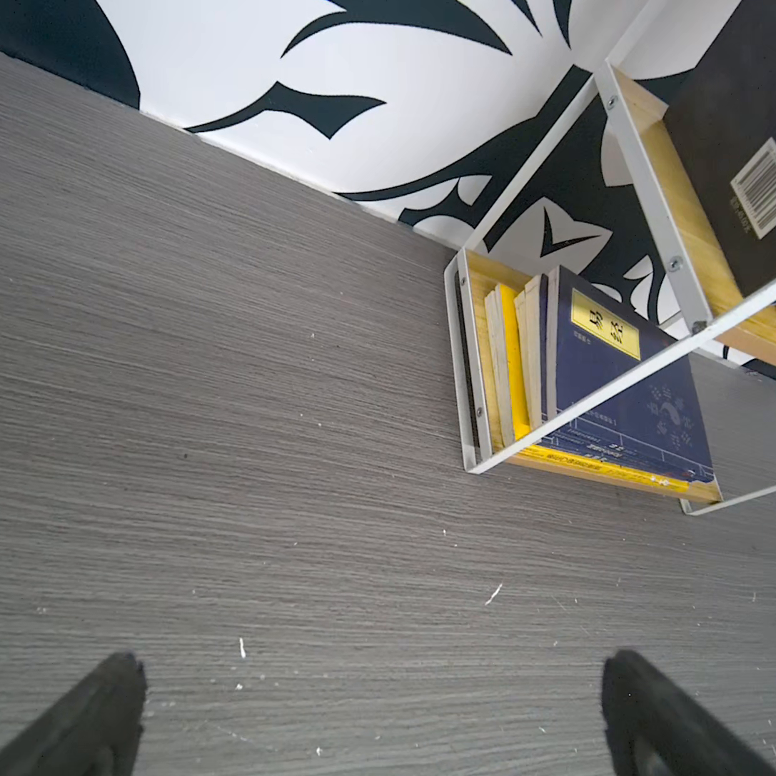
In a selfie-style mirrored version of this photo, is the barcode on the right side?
no

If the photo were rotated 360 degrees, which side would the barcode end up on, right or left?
right

